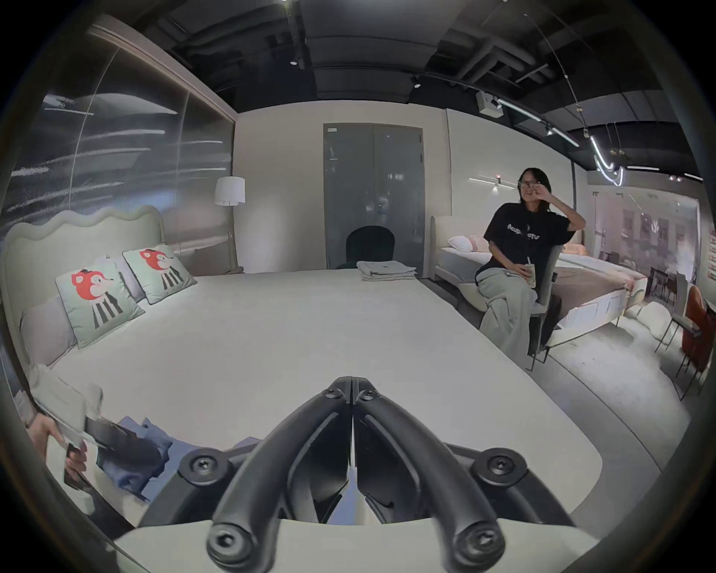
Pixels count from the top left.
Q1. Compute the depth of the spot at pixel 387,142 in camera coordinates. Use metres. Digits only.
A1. 2.53

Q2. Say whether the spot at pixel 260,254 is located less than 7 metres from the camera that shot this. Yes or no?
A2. Yes

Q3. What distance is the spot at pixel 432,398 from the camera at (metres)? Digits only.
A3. 0.35

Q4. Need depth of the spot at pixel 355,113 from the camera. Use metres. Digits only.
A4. 2.37

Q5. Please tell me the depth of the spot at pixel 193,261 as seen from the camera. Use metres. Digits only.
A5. 1.82

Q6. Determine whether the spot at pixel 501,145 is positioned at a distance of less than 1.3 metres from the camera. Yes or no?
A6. No

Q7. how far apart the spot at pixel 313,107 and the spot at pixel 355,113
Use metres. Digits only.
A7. 0.61

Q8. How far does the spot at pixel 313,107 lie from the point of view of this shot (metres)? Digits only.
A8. 2.30

